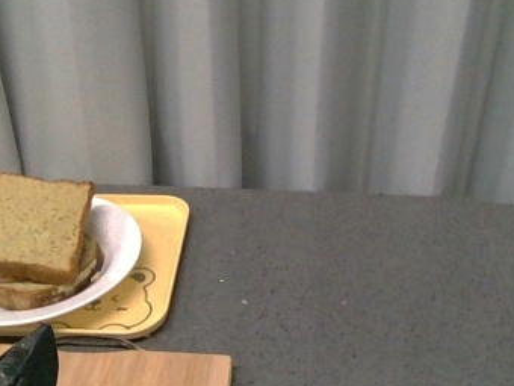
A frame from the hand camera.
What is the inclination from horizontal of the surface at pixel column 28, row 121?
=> about 88 deg
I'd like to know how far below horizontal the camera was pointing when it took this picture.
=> about 29 deg
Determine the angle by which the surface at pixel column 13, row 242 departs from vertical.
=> about 62 deg
